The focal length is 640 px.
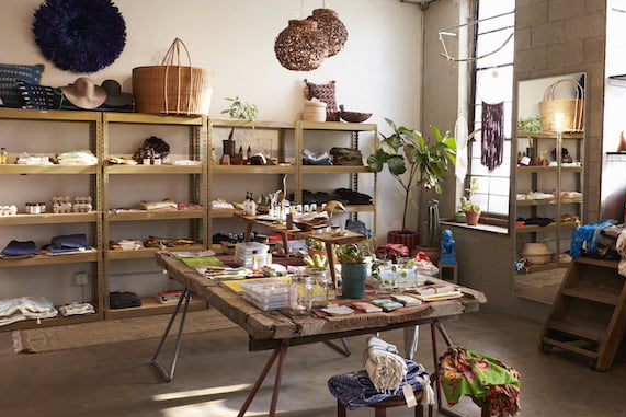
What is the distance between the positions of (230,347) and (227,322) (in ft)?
2.39

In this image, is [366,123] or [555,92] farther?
[366,123]

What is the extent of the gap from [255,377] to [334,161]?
3002 millimetres

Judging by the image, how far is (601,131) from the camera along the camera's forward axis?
4963mm

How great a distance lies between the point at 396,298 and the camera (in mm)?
3100

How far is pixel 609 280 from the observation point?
477 cm

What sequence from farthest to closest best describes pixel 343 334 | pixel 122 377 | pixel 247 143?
pixel 247 143
pixel 122 377
pixel 343 334

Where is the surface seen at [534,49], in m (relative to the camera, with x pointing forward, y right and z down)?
(5.59, 2.01, -1.44)

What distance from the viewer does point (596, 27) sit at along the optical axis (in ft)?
16.2

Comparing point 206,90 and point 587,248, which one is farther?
point 206,90

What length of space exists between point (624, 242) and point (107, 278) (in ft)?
14.5

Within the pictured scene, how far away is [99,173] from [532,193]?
381cm

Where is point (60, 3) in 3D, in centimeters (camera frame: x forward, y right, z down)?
(577, -219, -180)

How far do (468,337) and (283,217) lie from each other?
6.49 ft

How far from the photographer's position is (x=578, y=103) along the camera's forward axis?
514 centimetres

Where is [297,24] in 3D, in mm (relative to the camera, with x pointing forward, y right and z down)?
(4008, -90, -1160)

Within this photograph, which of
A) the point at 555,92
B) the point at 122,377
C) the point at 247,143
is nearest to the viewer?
the point at 122,377

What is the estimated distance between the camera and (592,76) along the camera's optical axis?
16.5ft

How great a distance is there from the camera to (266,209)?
476 cm

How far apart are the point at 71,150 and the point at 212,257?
95.4 inches

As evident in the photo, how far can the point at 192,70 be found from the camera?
5.75 m

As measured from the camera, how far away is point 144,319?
5.91 m
